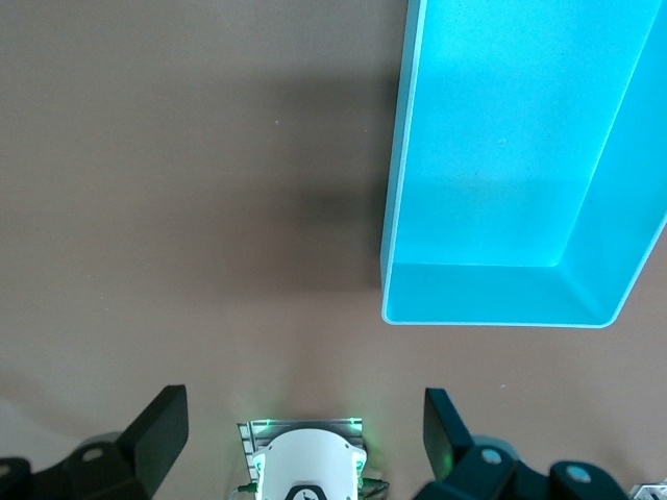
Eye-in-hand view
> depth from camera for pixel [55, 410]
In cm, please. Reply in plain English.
Pixel [55, 410] is at a depth of 61.3 centimeters.
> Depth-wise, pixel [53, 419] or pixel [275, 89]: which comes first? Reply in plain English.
In this photo, of pixel [53, 419] and pixel [275, 89], the one closer to the camera is pixel [275, 89].
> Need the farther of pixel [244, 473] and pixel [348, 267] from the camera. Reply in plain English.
Between pixel [244, 473] and pixel [348, 267], the one lying at greater depth is pixel [244, 473].
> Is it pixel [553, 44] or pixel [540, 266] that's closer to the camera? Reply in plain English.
Comparing pixel [553, 44] and pixel [540, 266], the smaller distance from the camera belongs to pixel [553, 44].
